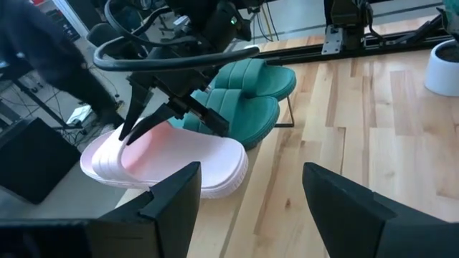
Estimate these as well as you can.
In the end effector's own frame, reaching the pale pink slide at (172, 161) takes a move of 9 centimeters to the left, 9 centimeters down and 19 centimeters forward.
